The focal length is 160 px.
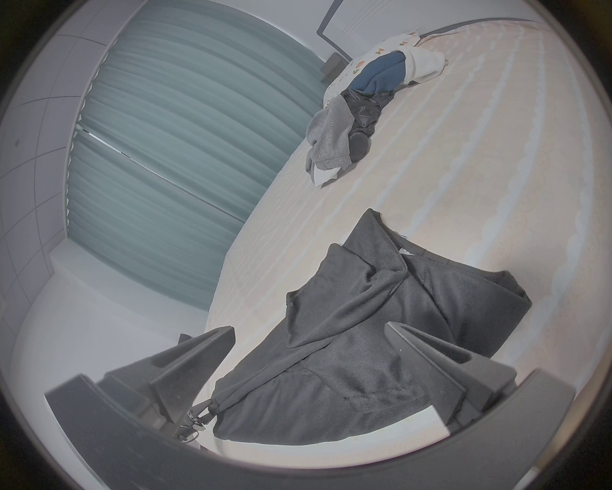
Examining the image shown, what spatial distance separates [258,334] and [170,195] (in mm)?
1699

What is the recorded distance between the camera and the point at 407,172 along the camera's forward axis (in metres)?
0.20

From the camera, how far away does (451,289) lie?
0.10 meters

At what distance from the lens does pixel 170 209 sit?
136.5 centimetres

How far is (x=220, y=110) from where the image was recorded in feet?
3.44

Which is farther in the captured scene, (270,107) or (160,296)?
(160,296)

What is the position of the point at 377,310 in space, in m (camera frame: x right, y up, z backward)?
(0.070, -0.063, -0.148)

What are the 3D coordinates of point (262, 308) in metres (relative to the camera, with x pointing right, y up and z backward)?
(-0.103, -0.151, -0.374)

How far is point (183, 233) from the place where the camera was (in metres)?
1.53

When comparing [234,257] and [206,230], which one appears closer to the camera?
[234,257]

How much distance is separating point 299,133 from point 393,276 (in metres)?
1.56

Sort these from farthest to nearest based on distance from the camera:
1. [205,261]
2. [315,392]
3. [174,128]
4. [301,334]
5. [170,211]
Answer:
[205,261]
[170,211]
[174,128]
[301,334]
[315,392]

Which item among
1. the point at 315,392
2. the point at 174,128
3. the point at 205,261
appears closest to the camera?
the point at 315,392

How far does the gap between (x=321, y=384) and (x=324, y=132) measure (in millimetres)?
423

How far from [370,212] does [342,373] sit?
7.54 inches

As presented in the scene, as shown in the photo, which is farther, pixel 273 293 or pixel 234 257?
pixel 234 257

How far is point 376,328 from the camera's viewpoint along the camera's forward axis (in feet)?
0.46

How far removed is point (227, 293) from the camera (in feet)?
2.44

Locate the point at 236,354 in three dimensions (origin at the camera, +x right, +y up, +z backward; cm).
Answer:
(-19.0, -29.7, -37.9)

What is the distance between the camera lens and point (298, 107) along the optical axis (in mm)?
1189

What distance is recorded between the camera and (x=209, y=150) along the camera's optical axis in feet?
3.94

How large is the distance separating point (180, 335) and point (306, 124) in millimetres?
2824

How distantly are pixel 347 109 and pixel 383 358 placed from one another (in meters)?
0.46
